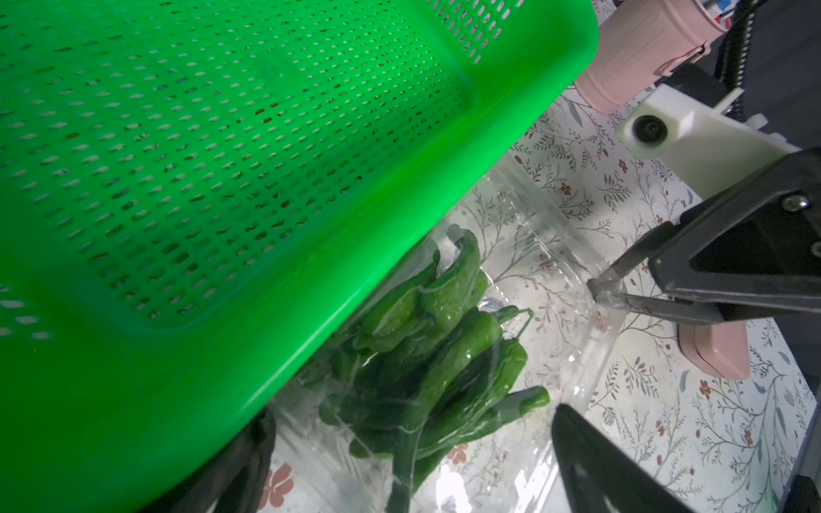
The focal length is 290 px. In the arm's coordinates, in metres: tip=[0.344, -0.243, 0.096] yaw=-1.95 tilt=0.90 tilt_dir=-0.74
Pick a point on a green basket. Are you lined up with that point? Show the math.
Green basket: pixel (222, 178)
Spot straight below the gripper: (353, 398)
Offset right in the picture ≈ -0.085 m
Offset up in the picture ≈ 0.110 m
Picture right, in the arm's axes = (cos(yaw), sin(yaw)) = (cos(-1.95), sin(-1.95)) = (-0.370, -0.929)
Picture up, in the arm's axes = (-sin(yaw), cos(yaw)) = (0.929, -0.370)
Move = offset right · picture right + offset up · picture up = -0.085 · (-0.370, -0.929) + 0.110 · (0.929, -0.370) = (0.134, 0.038) m
Goal = tip + move = (0.344, -0.243) + (0.134, 0.038) = (0.478, -0.205) m
Length of the move = √(0.134² + 0.038²) = 0.139 m
Lined up (within 0.02 m)? 0.139 ≥ 0.02, so no
